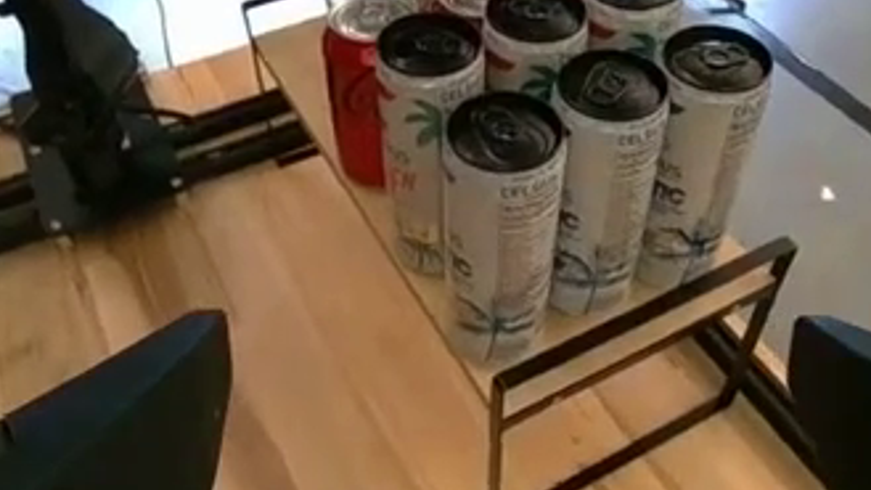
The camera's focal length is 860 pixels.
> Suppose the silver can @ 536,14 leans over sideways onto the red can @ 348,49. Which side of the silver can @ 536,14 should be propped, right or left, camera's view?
left
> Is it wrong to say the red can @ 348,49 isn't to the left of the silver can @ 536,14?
yes
